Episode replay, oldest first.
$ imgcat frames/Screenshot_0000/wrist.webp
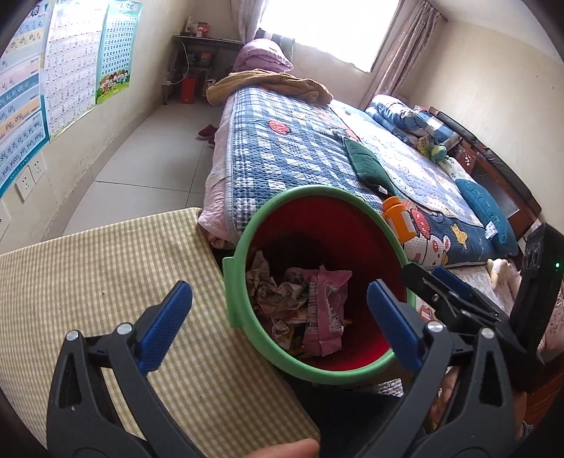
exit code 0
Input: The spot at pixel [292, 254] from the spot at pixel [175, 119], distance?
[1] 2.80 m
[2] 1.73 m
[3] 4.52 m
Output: [2]
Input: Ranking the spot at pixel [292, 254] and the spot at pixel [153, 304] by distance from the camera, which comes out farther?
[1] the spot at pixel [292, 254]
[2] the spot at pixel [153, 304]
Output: [1]
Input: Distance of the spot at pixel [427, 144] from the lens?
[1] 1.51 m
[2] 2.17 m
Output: [1]
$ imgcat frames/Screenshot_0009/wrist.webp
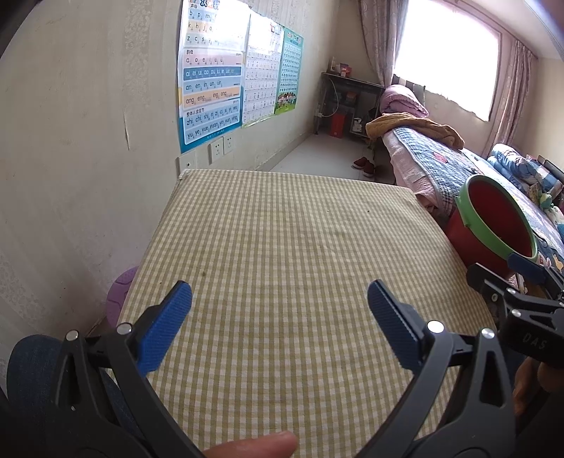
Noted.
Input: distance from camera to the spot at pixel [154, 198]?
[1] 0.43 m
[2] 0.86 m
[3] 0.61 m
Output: [3]
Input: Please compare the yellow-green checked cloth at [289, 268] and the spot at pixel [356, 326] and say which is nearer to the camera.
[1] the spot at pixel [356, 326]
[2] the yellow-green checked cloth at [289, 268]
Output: [1]
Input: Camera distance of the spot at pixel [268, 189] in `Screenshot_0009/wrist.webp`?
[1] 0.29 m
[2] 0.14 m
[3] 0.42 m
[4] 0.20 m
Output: [3]
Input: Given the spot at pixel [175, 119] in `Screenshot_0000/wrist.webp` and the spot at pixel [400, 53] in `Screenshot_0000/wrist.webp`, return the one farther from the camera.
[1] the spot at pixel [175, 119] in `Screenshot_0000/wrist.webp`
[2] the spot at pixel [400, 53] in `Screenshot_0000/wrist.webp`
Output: [2]
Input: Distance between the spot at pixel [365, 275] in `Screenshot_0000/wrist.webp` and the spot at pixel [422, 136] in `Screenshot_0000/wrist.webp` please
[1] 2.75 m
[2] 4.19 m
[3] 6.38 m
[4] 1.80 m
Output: [4]
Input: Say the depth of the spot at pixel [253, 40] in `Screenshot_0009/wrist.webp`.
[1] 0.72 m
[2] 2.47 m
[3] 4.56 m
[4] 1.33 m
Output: [1]
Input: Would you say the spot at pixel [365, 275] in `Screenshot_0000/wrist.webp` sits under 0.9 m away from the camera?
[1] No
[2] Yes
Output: [2]
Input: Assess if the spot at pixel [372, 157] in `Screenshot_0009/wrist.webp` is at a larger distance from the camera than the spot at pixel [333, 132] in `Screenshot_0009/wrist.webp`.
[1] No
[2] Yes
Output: [1]
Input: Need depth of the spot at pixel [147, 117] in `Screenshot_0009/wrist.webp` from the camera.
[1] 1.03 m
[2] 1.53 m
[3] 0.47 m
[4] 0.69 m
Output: [3]
